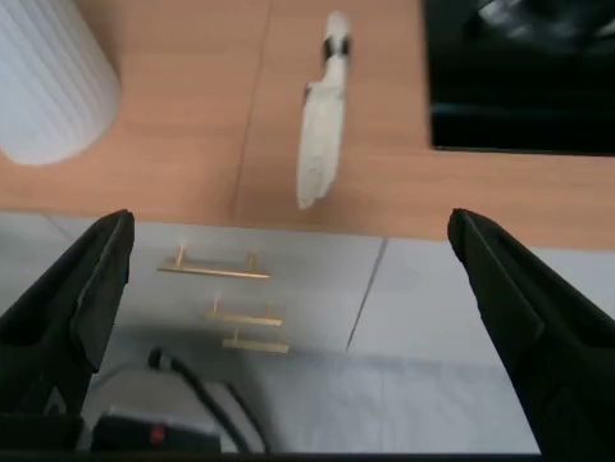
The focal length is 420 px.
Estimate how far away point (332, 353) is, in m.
1.091
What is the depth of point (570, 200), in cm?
38.1
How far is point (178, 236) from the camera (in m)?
0.458
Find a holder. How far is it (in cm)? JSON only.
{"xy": [1, 71], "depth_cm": 34.5}
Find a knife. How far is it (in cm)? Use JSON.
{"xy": [322, 116], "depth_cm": 43.2}
